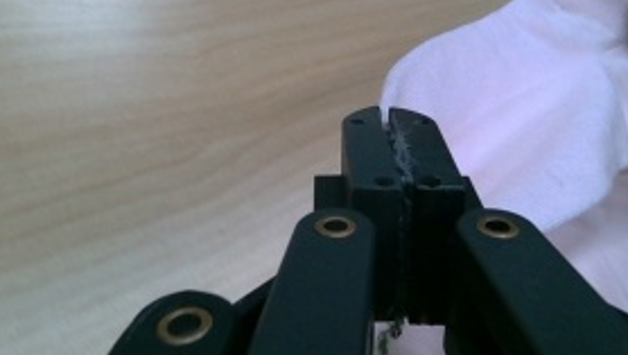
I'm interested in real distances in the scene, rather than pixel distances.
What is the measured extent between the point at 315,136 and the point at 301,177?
2.3cm

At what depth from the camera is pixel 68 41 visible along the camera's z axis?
203 millimetres

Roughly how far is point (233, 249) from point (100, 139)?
64mm

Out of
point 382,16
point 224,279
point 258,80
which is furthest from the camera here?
point 382,16

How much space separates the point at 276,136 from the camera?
20.7 centimetres

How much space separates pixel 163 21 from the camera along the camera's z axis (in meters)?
0.23

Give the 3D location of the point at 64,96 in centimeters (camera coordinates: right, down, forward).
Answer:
(-9.4, -3.1, 18.8)

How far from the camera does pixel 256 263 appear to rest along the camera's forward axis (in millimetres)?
173

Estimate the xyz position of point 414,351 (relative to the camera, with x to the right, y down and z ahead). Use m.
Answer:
(0.035, 0.059, 0.170)

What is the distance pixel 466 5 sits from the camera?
1.031 feet

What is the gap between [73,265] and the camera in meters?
0.16

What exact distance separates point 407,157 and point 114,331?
0.11 metres

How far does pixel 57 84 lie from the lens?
0.19m

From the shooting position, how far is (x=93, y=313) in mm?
150

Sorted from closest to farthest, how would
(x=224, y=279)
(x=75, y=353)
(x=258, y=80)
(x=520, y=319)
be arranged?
(x=520, y=319)
(x=75, y=353)
(x=224, y=279)
(x=258, y=80)

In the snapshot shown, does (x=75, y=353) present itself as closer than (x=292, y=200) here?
Yes

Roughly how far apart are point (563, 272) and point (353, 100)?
177 millimetres

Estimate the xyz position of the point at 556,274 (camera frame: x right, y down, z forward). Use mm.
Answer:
(31, 12, 62)

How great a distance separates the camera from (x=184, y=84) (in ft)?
0.68

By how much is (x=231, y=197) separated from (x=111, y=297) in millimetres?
52

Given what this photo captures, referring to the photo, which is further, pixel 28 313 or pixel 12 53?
pixel 12 53

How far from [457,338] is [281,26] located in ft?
0.67

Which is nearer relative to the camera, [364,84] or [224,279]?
[224,279]
